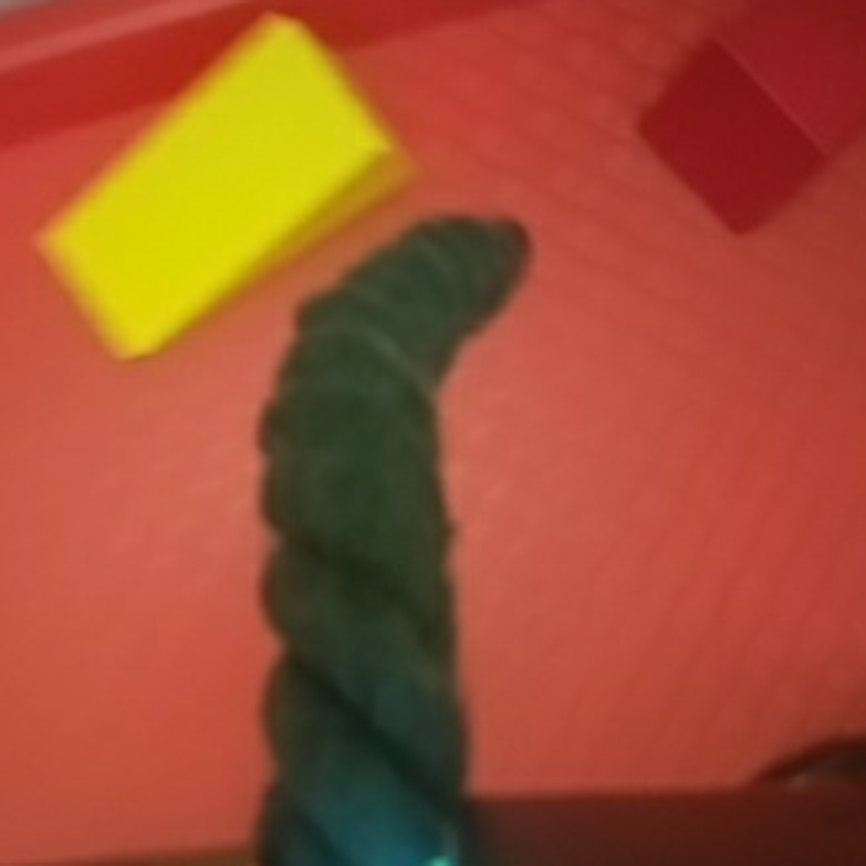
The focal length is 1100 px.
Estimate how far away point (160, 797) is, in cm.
20.8
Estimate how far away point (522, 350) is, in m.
0.212
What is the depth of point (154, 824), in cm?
20.8
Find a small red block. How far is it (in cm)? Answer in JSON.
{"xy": [801, 74], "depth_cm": 19.7}
